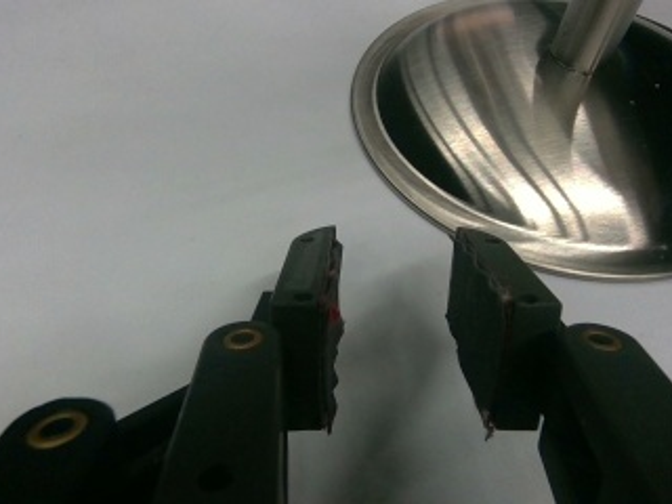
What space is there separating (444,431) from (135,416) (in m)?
0.07

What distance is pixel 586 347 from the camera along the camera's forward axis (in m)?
0.06

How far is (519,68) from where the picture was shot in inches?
6.47

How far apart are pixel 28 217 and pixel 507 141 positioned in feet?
0.50

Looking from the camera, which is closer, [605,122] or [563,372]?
[563,372]

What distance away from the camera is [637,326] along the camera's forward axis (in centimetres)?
11.5

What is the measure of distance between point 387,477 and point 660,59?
175mm

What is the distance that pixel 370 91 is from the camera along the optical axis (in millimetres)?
164

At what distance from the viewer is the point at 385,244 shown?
132mm

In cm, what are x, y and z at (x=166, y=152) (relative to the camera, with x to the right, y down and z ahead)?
(-5.7, -3.4, 15.6)

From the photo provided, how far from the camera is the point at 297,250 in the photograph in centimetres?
8.9

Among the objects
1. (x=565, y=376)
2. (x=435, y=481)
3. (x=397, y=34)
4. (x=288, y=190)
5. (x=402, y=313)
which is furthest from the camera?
(x=397, y=34)

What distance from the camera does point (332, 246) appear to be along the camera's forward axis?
92 millimetres

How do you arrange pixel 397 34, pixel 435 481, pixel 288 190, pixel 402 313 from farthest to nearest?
1. pixel 397 34
2. pixel 288 190
3. pixel 402 313
4. pixel 435 481

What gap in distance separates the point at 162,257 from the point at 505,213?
100mm

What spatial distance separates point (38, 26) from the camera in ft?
0.66

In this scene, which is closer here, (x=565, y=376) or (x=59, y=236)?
(x=565, y=376)

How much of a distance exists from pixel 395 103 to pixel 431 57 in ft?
0.10

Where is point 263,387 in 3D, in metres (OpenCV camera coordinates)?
(-0.009, 0.017, 0.059)

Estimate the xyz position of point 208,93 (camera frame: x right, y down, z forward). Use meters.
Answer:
(-0.047, -0.059, 0.172)

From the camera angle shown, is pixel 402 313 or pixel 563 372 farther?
pixel 402 313

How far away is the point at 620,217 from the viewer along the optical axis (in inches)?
5.11

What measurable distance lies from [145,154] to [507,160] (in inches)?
4.66
